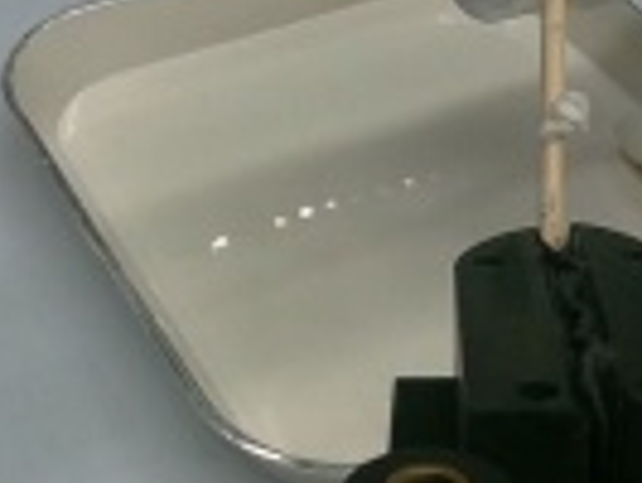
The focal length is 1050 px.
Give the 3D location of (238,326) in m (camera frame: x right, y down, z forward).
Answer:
(-0.016, 0.017, 0.216)

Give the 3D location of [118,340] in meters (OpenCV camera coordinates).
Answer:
(-0.040, 0.020, 0.216)

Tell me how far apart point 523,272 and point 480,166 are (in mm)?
153

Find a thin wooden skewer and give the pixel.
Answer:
(547, 108)

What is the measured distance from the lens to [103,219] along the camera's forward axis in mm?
237

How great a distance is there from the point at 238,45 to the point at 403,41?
4.4 cm

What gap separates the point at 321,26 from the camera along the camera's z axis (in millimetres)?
289

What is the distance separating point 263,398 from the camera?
0.203 meters

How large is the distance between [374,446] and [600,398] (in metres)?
0.118

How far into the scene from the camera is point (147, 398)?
0.205 m

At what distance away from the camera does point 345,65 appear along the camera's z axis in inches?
10.94

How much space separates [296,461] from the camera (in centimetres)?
17.4

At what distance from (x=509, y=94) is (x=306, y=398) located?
0.109 m

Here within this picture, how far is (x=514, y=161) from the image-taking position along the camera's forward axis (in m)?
0.251

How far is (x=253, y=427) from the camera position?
0.650 feet
